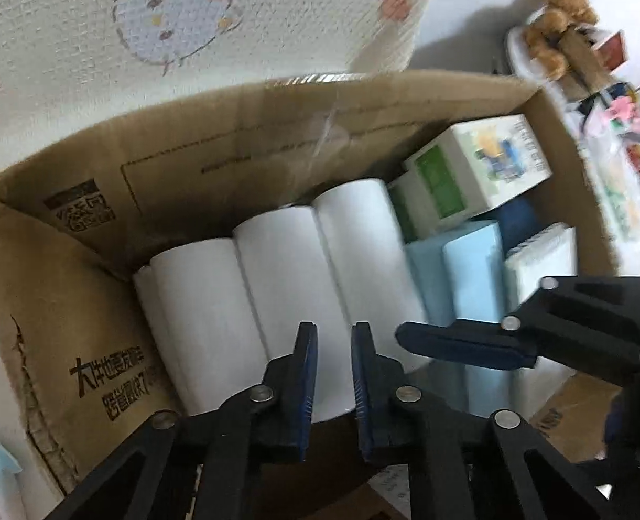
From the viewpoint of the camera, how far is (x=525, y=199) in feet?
0.636

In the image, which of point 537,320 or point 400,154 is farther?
point 400,154

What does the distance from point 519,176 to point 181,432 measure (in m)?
0.200

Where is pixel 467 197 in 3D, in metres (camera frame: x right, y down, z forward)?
(0.076, -0.032, 0.153)

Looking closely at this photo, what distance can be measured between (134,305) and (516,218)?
0.787ft

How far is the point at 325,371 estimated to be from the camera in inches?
5.45

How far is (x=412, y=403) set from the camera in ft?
0.246

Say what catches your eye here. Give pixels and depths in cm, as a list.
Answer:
- cardboard box [83,321]: 9.6 cm
- waffle-textured pillow [177,6]: 17.3 cm

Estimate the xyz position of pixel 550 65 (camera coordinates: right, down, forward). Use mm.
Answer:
(427, -364, 405)

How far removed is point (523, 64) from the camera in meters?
0.422

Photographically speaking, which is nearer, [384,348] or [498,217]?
[384,348]

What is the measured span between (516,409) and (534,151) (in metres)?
0.180

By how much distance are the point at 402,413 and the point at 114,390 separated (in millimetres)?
104

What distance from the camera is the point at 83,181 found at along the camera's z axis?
0.078 meters

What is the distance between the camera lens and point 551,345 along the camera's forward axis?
0.097 meters

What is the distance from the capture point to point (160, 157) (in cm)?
9.0

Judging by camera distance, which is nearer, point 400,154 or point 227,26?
point 400,154

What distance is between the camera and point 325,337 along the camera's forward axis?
14.2cm
